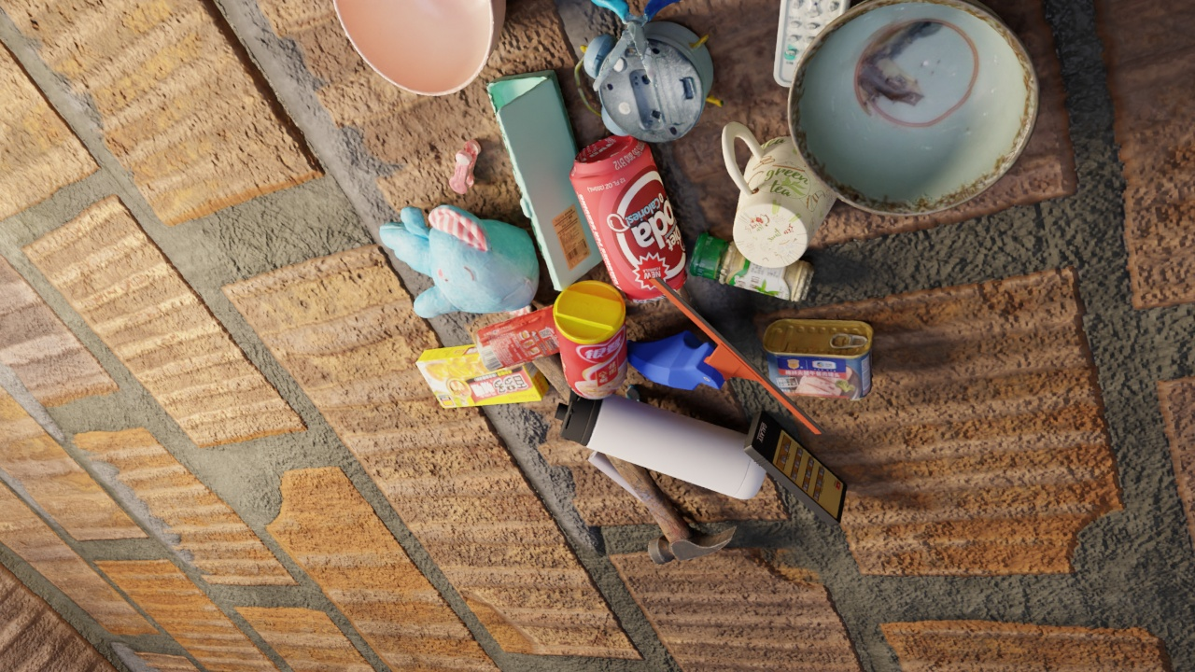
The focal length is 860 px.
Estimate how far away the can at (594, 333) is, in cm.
83.8
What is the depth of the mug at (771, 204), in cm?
69.5
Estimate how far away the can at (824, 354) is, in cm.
81.3
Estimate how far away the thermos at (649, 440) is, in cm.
92.3
